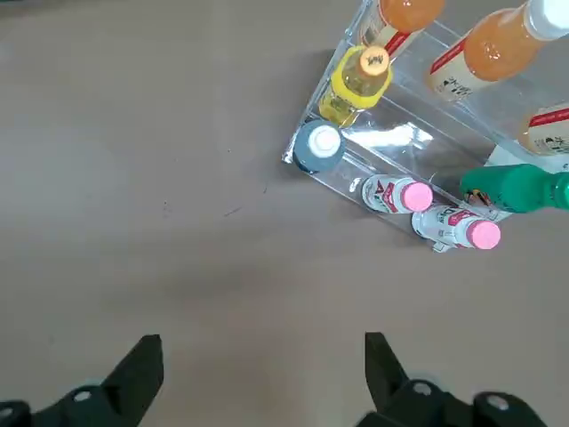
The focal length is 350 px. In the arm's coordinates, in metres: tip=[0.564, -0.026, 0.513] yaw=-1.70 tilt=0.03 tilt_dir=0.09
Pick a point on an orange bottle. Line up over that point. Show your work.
Orange bottle: at (500, 46)
Where the gripper would land: (284, 221)
Offset right in the image: about 0.202 m
Offset up in the image: about 0.190 m
Image right, in the arm's axes = (cos(yaw), sin(yaw)) = (cos(-1.70), sin(-1.70)) = (-0.129, -0.992)
Image up, in the arm's axes = (-sin(yaw), cos(yaw)) = (0.992, -0.129)
Move = offset right * image right + offset up * image up = 0.202 * (-0.129, -0.992) + 0.190 * (0.992, -0.129) = (0.162, -0.225) m
Goal = tip + move = (0.564, -0.026) + (0.162, -0.225) = (0.726, -0.251) m
Distance to move = sqrt(0.162^2 + (-0.225)^2) = 0.277 m
Lined up already (within 0.02 m)? 0.277 >= 0.02, so no
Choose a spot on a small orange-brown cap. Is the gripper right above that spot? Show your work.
Small orange-brown cap: at (374, 60)
Where the gripper would land: (284, 221)
Offset right in the image: about 0.095 m
Offset up in the image: about 0.188 m
Image right, in the arm's axes = (cos(yaw), sin(yaw)) = (cos(-1.70), sin(-1.70)) = (-0.129, -0.992)
Image up, in the arm's axes = (-sin(yaw), cos(yaw)) = (0.992, -0.129)
Move = offset right * image right + offset up * image up = 0.095 * (-0.129, -0.992) + 0.188 * (0.992, -0.129) = (0.174, -0.118) m
Goal = tip + move = (0.564, -0.026) + (0.174, -0.118) = (0.738, -0.144) m
Distance to move = sqrt(0.174^2 + (-0.118)^2) = 0.210 m
Lined up (within 0.02 m)? 0.210 >= 0.02, so no
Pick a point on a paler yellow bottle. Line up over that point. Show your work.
Paler yellow bottle: at (360, 79)
Where the gripper would land: (284, 221)
Offset right in the image: about 0.084 m
Offset up in the image: about 0.174 m
Image right, in the arm's axes = (cos(yaw), sin(yaw)) = (cos(-1.70), sin(-1.70)) = (-0.129, -0.992)
Image up, in the arm's axes = (-sin(yaw), cos(yaw)) = (0.992, -0.129)
Move = offset right * image right + offset up * image up = 0.084 * (-0.129, -0.992) + 0.174 * (0.992, -0.129) = (0.162, -0.106) m
Goal = tip + move = (0.564, -0.026) + (0.162, -0.106) = (0.726, -0.132) m
Distance to move = sqrt(0.162^2 + (-0.106)^2) = 0.194 m
Lined up already (within 0.02 m)? 0.194 >= 0.02, so no
